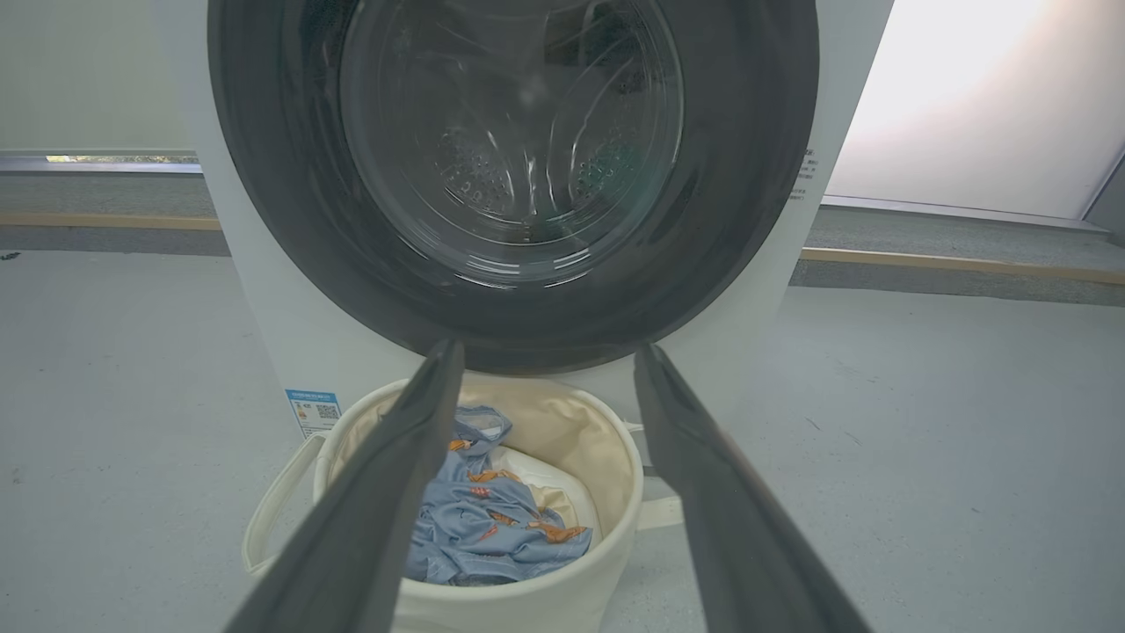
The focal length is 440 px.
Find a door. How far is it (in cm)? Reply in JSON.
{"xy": [290, 219], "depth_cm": 39.1}
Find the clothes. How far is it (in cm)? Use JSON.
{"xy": [491, 528], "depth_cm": 35.1}
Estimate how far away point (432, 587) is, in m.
0.310
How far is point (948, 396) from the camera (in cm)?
84.3
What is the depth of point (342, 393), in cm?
55.1
